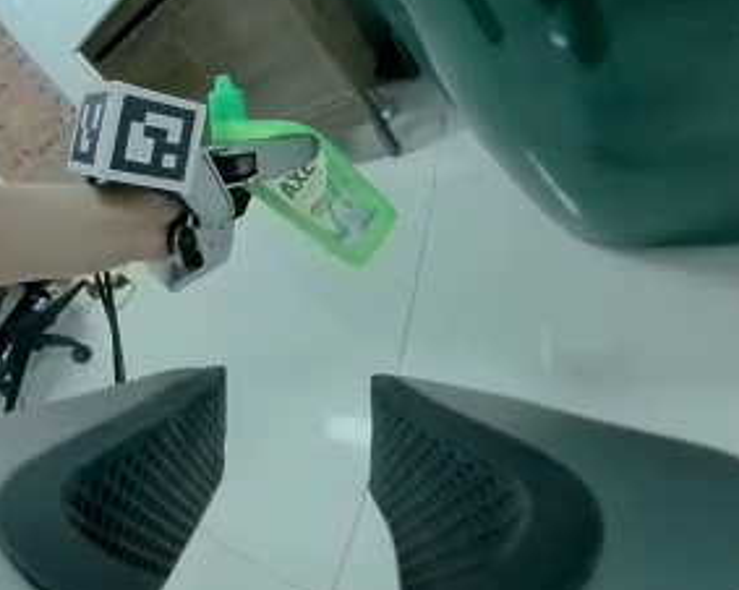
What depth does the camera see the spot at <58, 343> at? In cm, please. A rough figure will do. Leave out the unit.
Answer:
114
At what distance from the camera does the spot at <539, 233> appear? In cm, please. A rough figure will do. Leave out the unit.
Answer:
68
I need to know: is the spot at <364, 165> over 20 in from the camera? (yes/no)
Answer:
yes
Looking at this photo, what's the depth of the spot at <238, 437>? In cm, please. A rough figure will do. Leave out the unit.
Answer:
73
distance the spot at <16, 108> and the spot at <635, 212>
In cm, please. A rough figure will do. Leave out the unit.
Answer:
291
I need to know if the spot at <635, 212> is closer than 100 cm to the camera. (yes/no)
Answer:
yes
